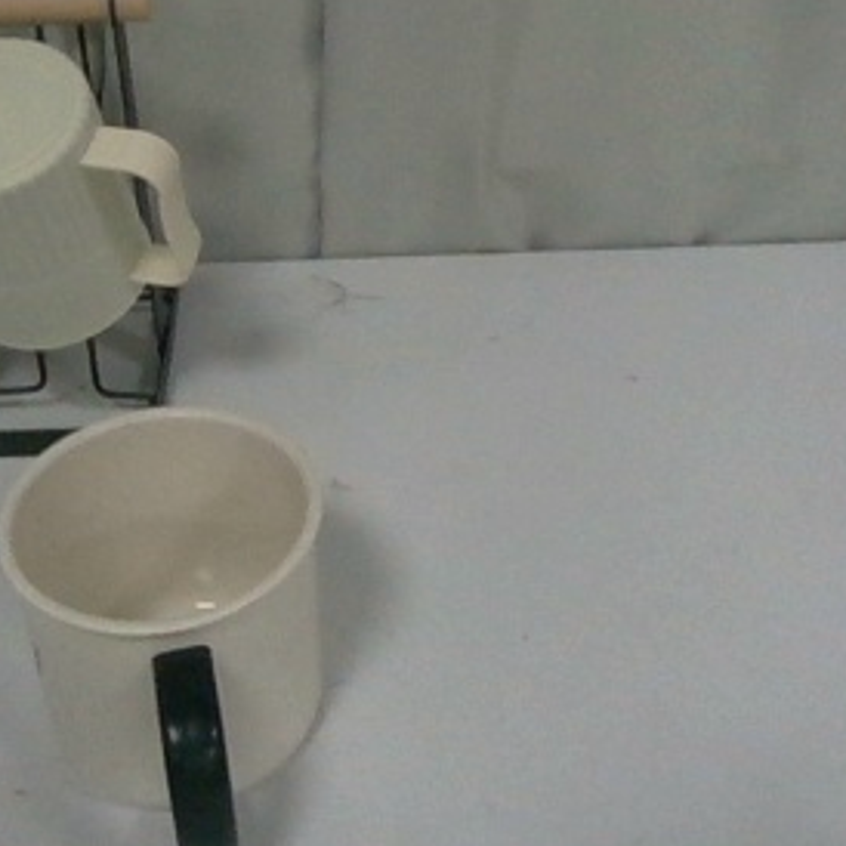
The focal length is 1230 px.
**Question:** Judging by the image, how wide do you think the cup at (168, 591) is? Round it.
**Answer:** 3 inches, roughly.

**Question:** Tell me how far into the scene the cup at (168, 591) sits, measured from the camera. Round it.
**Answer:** Somewhere near 17 inches.

